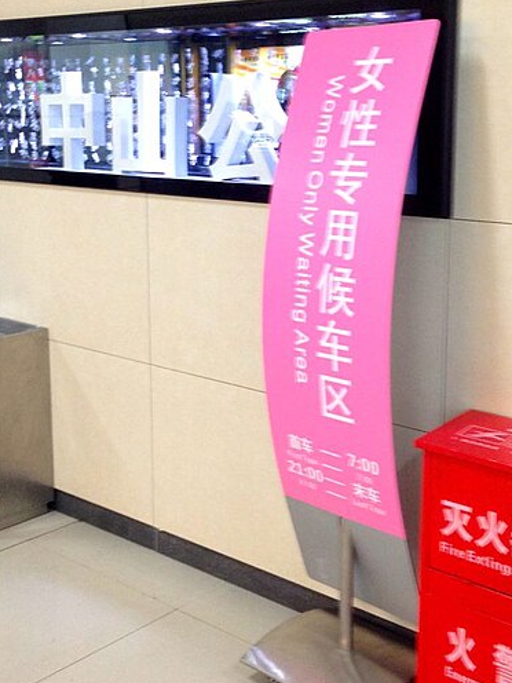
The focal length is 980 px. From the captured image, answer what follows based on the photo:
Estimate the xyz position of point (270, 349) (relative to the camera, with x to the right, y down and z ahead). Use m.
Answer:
(0.04, 0.02, 2.34)

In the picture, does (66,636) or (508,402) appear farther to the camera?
(66,636)

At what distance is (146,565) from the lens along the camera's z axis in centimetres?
326

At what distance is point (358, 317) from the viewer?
213 centimetres

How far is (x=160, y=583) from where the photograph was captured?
10.3ft

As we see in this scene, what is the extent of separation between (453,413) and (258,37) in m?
1.15

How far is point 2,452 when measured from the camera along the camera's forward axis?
3.48 meters

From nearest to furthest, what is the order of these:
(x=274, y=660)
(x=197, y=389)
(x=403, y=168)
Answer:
(x=403, y=168) → (x=274, y=660) → (x=197, y=389)

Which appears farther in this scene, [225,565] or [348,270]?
[225,565]

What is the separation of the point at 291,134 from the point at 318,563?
1140 mm

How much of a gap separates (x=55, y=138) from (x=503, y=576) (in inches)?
81.8

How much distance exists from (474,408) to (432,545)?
1.21 ft

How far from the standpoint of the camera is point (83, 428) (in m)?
3.50

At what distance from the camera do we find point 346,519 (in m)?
2.40

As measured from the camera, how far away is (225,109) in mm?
2765

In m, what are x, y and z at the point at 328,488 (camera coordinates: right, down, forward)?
(0.17, 0.34, 2.32)

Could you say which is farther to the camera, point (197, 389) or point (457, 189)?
point (197, 389)

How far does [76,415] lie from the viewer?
351cm

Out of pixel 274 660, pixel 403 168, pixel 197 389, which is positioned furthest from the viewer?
pixel 197 389

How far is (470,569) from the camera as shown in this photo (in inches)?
86.2

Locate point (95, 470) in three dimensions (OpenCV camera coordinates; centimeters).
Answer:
(-56, 45, 349)

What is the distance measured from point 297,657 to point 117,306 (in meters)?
1.29

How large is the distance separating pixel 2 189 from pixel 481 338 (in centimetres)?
199
